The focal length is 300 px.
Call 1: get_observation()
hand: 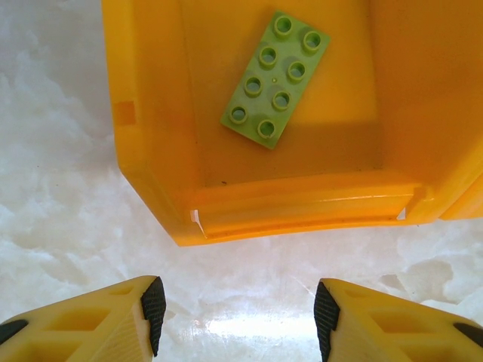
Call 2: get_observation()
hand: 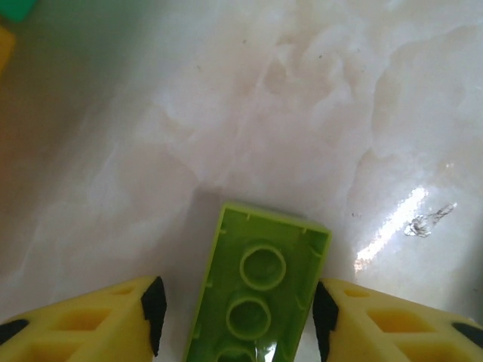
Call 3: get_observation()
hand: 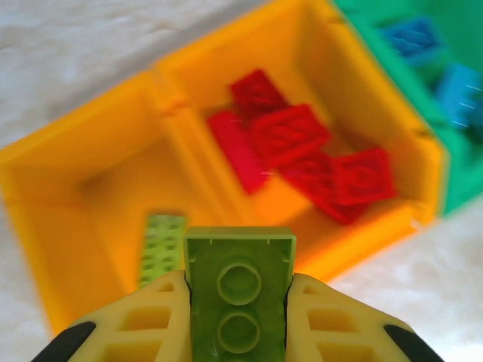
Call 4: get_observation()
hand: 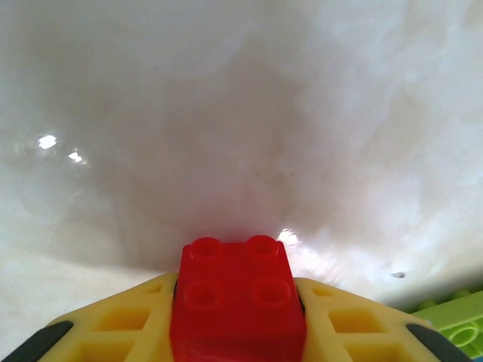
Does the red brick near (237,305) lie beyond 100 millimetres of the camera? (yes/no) No.
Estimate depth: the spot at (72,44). 67 millimetres.
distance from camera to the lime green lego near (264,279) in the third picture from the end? 89 millimetres.
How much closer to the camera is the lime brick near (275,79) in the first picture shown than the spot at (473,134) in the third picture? 85 millimetres.
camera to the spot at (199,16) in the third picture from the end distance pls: 90 millimetres.
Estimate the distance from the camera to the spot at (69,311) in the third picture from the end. 69 millimetres.
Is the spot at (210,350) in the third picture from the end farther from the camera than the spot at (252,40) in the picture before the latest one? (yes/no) No.
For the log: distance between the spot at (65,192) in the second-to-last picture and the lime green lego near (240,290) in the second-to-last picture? 203 millimetres.
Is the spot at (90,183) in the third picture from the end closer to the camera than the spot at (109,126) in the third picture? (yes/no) Yes.
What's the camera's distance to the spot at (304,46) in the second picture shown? 90 millimetres.
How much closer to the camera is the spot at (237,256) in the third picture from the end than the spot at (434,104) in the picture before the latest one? 80 millimetres.
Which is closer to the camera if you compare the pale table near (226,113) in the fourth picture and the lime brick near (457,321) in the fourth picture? The pale table.
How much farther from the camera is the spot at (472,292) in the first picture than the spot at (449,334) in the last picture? 44 millimetres.
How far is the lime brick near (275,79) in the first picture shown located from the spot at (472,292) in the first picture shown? 163 millimetres.
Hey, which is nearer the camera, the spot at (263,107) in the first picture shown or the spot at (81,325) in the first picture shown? The spot at (81,325) in the first picture shown.
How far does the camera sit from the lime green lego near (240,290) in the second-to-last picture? 81 millimetres.
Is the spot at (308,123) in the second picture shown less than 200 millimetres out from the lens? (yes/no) Yes.
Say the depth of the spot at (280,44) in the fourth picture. 73 millimetres.
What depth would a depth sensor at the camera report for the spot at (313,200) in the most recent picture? 97 millimetres.
